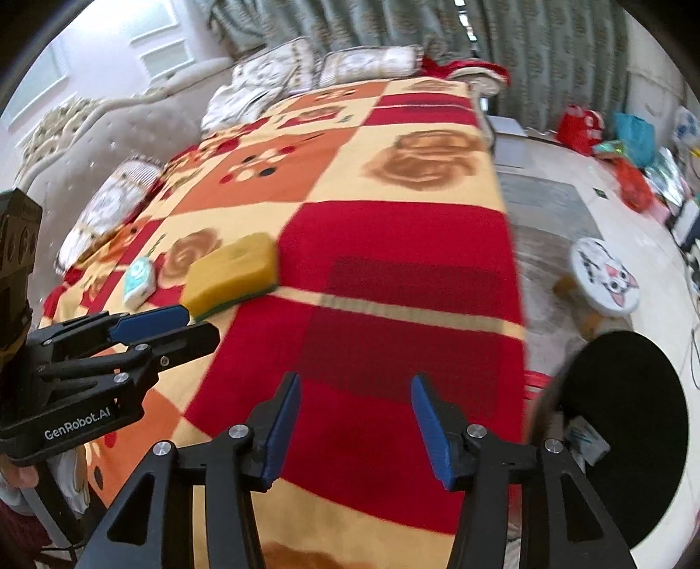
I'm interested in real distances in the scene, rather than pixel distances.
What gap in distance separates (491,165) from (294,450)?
1.251ft

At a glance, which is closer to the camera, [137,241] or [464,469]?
[464,469]

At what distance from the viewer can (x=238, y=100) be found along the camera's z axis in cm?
120.4

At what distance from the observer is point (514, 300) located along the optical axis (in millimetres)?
179

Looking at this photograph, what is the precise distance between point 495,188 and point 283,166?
322 millimetres

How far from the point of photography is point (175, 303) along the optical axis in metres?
0.265

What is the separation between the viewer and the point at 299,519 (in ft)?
0.424

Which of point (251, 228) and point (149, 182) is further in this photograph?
point (149, 182)

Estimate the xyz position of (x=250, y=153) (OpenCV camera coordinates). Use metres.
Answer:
(-0.220, -0.340, 0.481)

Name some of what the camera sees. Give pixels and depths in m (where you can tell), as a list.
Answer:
- cat-face stool (606, 280)
- blanket (393, 271): 0.216 m
- sponge (232, 273): 0.218 m
- black bin (630, 416)

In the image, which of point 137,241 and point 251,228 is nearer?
point 251,228

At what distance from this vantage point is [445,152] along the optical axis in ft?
1.019

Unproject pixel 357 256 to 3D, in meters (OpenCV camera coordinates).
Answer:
(0.005, -0.048, 0.235)

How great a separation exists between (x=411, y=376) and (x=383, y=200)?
0.192m

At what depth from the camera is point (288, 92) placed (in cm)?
127.4

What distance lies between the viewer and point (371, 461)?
0.144 metres

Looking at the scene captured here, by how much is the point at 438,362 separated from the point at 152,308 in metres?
0.331

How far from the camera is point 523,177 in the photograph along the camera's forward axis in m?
0.993
